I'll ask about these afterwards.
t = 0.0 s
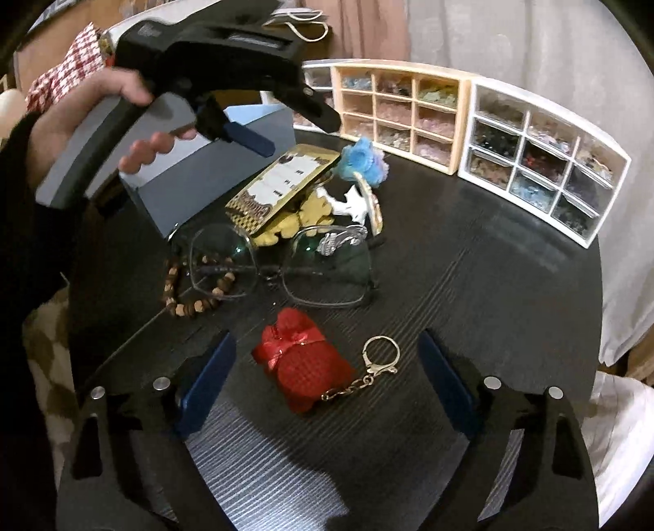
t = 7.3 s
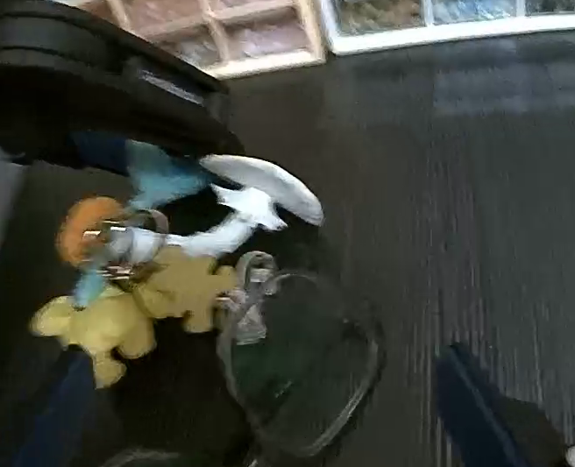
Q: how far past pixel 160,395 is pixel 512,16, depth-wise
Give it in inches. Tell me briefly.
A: Looks like 3.4 inches.
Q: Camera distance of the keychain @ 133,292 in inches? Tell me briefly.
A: Depth: 8.2 inches.
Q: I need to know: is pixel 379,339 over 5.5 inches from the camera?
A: Yes.
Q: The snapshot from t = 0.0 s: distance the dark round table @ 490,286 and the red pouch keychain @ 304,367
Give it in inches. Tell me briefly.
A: Estimated: 5.5 inches.
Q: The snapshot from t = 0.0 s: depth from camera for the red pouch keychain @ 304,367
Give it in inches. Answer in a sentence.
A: The depth is 4.3 inches.
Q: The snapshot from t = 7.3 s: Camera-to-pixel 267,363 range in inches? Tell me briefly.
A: Roughly 7.5 inches.
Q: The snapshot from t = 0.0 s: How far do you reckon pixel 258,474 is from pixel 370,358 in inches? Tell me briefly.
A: 3.7 inches or so.
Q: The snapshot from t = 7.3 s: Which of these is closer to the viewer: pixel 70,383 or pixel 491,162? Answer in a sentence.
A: The closer one is pixel 70,383.
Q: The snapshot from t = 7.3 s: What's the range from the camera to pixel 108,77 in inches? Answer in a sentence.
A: It's roughly 5.5 inches from the lens.
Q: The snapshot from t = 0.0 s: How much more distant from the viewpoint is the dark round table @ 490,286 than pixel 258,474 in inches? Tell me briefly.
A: About 2.3 inches further away.
